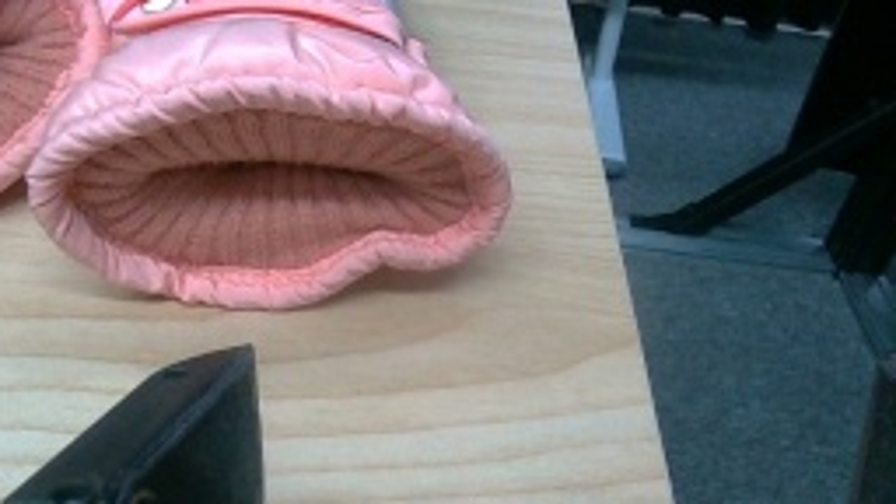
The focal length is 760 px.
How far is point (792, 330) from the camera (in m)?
1.146
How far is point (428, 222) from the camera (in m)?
0.176
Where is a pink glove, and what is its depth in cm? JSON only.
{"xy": [267, 162], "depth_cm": 16.4}
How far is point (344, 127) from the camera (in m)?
0.152
